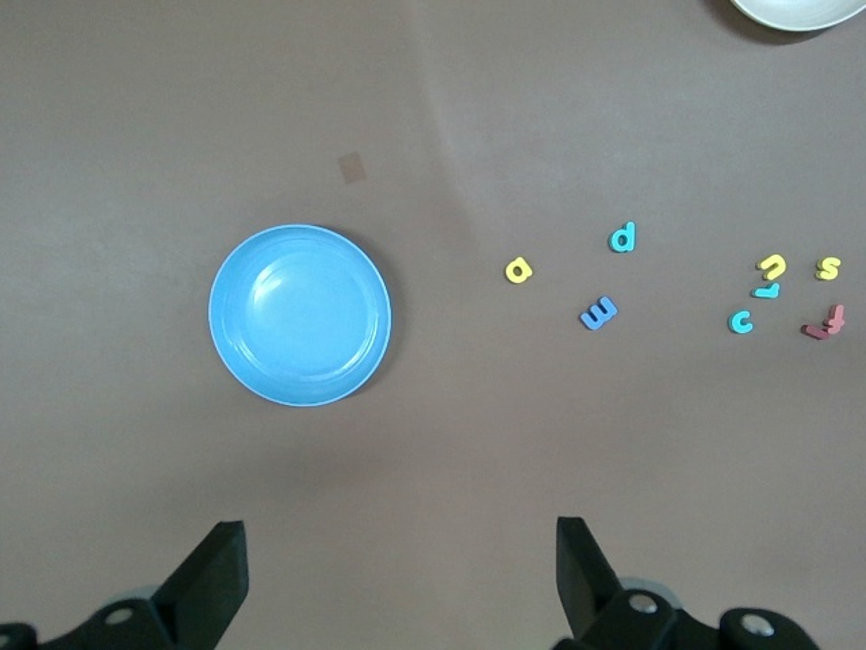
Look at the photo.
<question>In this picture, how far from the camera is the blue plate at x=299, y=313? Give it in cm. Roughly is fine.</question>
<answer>58 cm.</answer>
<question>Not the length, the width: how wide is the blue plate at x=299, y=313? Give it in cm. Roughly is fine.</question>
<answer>20 cm.</answer>
